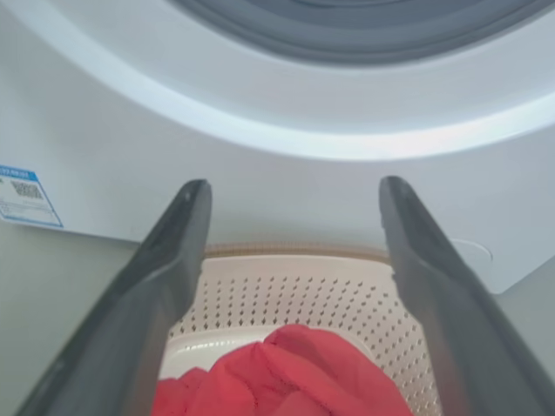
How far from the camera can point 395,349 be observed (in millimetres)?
454

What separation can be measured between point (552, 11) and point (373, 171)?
17.3cm

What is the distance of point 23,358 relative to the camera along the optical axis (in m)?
0.466

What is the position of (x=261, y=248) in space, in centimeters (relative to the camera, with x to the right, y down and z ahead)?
(-1.4, 3.7, 40.2)

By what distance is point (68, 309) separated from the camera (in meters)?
0.497

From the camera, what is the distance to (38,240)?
53.7 cm

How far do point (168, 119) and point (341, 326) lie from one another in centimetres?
29.9

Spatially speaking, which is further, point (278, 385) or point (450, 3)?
point (278, 385)

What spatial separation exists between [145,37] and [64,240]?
1.072 feet

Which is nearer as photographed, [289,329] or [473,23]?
[473,23]

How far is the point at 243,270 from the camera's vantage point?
16.40 inches

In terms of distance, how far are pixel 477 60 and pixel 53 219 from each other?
46.0cm

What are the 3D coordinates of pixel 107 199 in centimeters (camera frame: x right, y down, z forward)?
(-17.3, -0.9, 45.1)

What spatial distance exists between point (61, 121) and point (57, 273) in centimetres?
22.8

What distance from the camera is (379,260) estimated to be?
15.41 inches

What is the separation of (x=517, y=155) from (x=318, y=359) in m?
0.256

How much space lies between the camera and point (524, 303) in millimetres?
568

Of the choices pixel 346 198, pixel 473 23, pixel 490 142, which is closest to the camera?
pixel 473 23

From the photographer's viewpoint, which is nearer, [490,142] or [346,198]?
[490,142]

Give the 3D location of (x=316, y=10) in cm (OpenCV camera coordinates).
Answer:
(2.8, -14.4, 30.3)

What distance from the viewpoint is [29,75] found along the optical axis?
322mm

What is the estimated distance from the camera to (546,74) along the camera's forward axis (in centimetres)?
28.5

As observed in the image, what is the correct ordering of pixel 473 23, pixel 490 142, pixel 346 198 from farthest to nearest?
1. pixel 346 198
2. pixel 490 142
3. pixel 473 23
